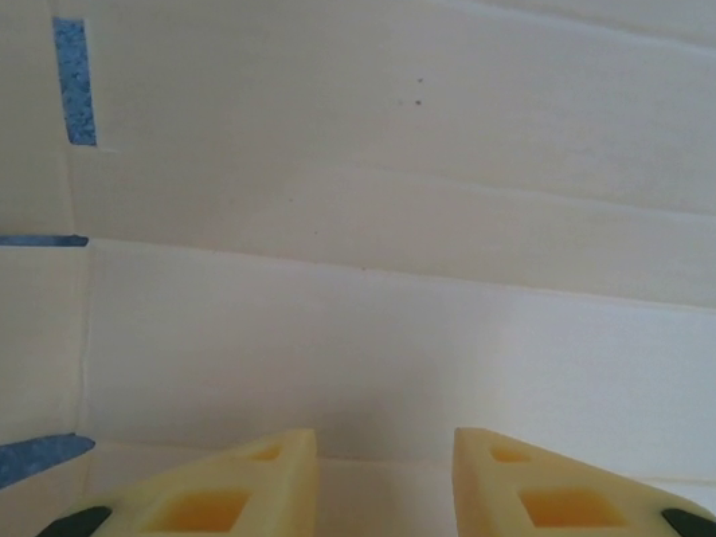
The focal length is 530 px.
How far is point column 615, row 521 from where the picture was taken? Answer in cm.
6.2cm.
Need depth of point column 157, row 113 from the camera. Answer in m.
0.090m.
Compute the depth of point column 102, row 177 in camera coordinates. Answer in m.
0.092m.
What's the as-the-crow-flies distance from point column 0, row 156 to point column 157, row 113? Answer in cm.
2.6cm.
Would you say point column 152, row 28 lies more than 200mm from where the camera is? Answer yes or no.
No.
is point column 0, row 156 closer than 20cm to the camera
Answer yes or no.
Yes.
